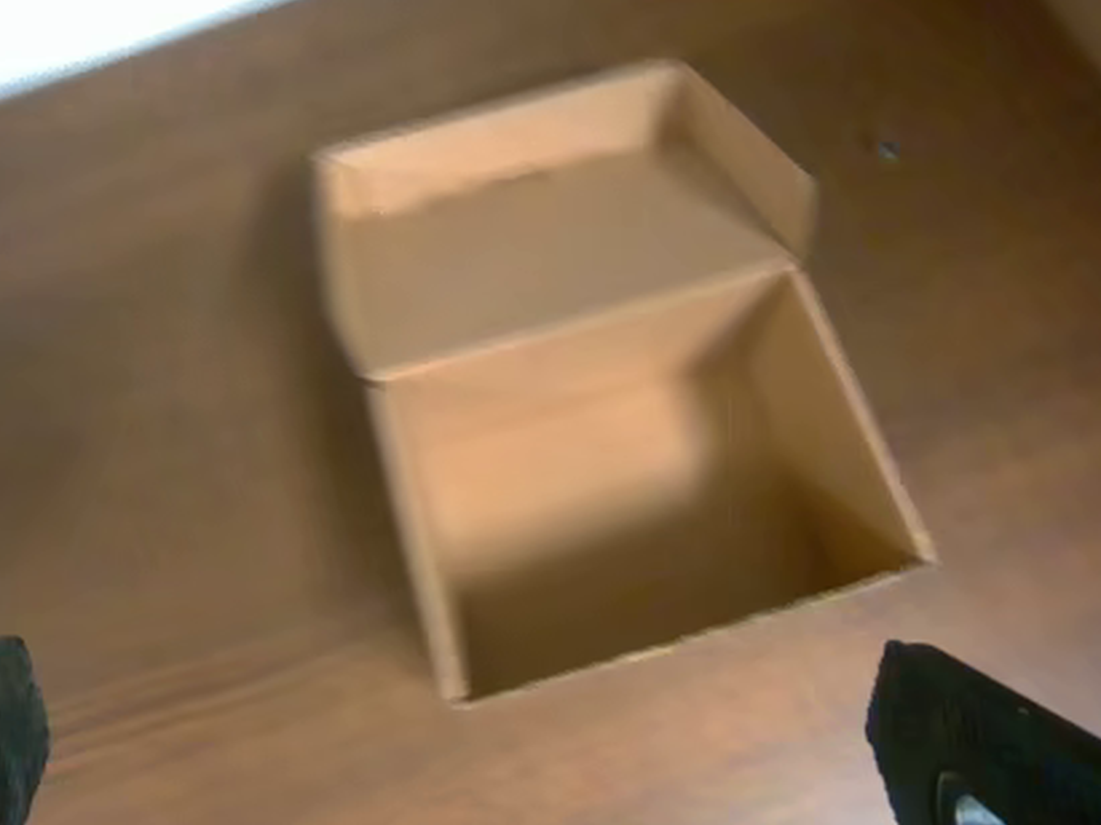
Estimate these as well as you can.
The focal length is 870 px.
What does the container measure across, in inches?
Roughly 7.7 inches.
How long does the container measure from end to end, in inches?
Roughly 11.0 inches.
